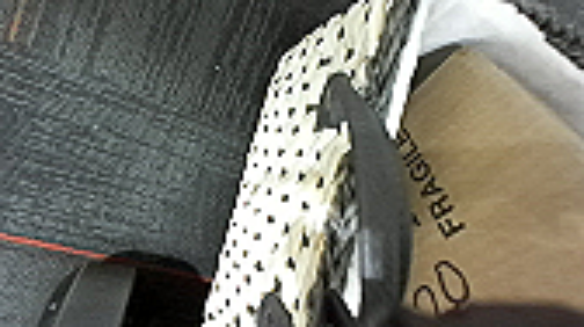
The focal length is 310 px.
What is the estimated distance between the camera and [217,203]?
1.266 feet

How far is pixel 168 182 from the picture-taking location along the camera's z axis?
0.361m

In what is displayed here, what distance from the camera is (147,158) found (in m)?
0.348

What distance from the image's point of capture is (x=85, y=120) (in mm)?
320

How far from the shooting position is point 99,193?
0.341 meters

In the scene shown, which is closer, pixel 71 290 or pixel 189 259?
pixel 71 290

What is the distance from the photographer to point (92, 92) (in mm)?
316

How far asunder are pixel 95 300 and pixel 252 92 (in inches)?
10.24

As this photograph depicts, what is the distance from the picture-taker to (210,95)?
35.2 cm

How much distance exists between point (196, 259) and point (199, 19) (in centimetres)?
28.2

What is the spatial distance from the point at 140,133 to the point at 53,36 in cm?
11.6

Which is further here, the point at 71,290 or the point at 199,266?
the point at 199,266

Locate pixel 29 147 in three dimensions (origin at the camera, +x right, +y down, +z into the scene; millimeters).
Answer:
(-259, -24, 310)

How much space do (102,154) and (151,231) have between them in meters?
0.102

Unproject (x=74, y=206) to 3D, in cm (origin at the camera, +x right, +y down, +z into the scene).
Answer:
(-23.1, 3.8, 33.6)

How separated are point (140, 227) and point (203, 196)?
7.9cm

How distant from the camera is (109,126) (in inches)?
12.94

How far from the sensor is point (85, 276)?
28.3 cm

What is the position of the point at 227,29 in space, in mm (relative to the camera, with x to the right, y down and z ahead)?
(-66, -157, 341)

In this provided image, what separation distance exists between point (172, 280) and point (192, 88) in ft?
0.777
